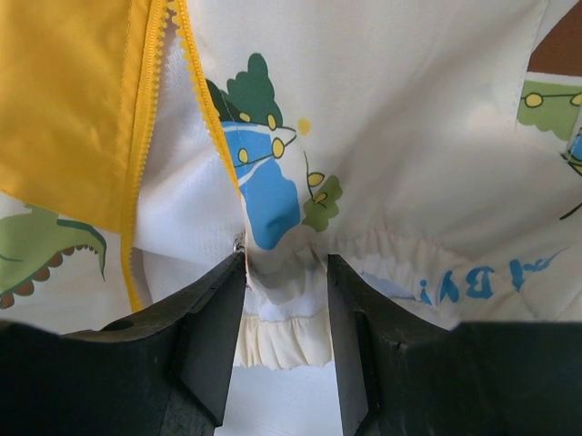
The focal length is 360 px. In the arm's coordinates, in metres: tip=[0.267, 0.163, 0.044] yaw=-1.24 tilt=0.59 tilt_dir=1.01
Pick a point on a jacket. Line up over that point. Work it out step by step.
Jacket: pixel (409, 136)
Going straight down, the gripper lands at: (295, 249)
Gap right in the image ≈ 0.041 m
Gap up in the image ≈ 0.051 m
Image right, in the arm's axes = (cos(yaw), sin(yaw)) = (cos(-1.24), sin(-1.24)) = (0.325, -0.946)
Image up, in the arm's axes = (-sin(yaw), cos(yaw)) = (0.946, 0.325)
Move = gap right × image right + gap up × image up = 0.041 × (0.325, -0.946) + 0.051 × (0.946, 0.325) = (0.062, -0.022) m
Target = tip + move = (0.267, 0.163) + (0.062, -0.022) = (0.329, 0.141) m
Distance to move = √(0.062² + (-0.022)²) = 0.066 m
Lined up to begin with (within 0.02 m)? 0.066 ≥ 0.02, so no
